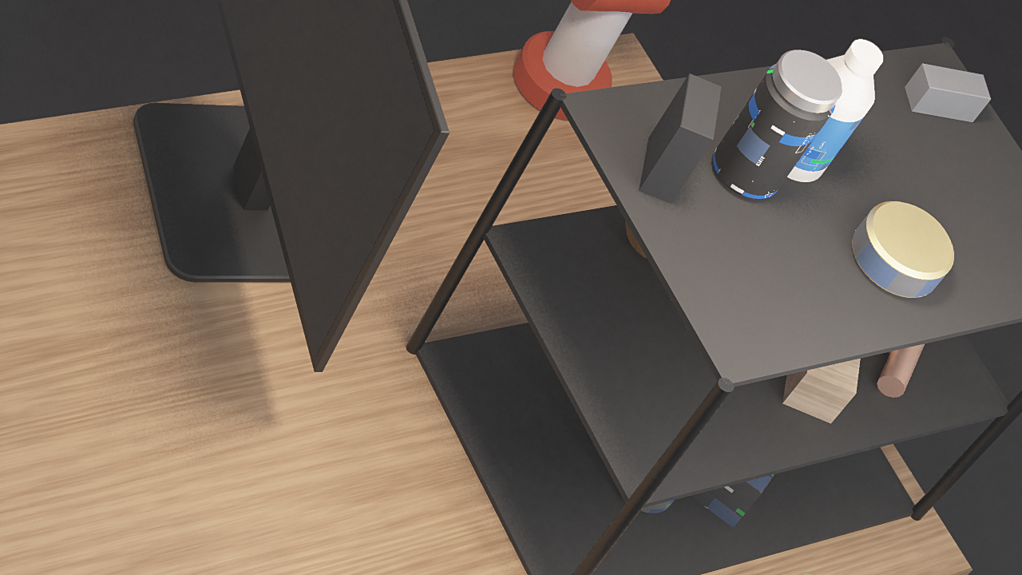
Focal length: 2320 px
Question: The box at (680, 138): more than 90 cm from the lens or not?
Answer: yep

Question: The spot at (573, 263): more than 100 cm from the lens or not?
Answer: yep

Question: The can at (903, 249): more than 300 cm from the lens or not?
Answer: nope

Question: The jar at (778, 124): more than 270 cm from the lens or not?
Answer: nope

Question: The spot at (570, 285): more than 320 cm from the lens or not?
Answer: nope

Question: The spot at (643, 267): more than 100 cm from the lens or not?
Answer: yep

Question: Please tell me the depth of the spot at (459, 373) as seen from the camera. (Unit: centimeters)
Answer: 227 cm

